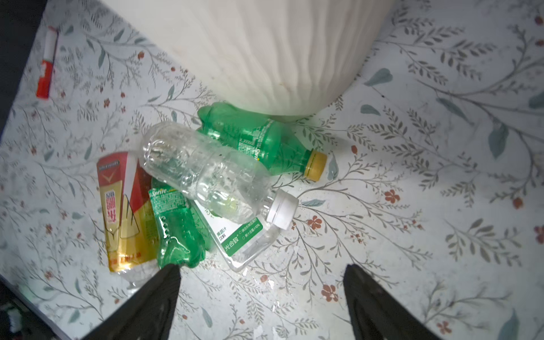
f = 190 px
from the camera's view, the red-and-gold label at (120, 206) is, relative to the white cap at (283, 209), on the left.
Left/right direction to push the green Sprite bottle to the yellow cap at (316, 165): right.
In this picture, the red-and-gold label at (120, 206) is positioned, with respect to the green-and-white label at (244, 238), to the left.
Toward the green-and-white label at (244, 238), the yellow cap at (316, 165) must move in the image in this vertical direction: down.
